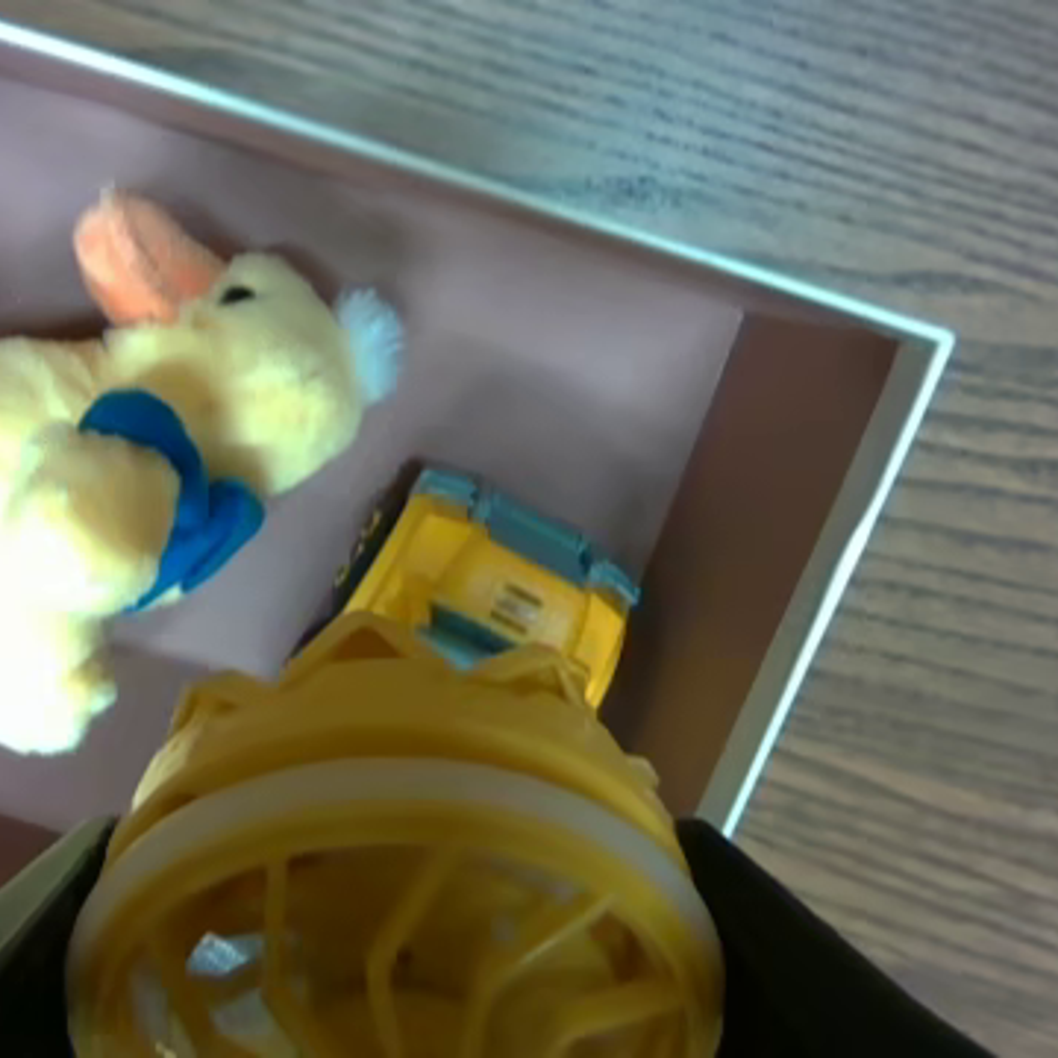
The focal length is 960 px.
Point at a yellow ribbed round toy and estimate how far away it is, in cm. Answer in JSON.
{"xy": [392, 891], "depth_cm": 6.9}
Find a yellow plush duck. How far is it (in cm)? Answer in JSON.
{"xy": [27, 480], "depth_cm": 14.9}
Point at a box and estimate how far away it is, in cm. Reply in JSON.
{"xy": [674, 392], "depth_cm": 22.4}
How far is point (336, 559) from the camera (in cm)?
23.9
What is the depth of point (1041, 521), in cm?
22.7
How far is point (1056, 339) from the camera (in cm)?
21.6
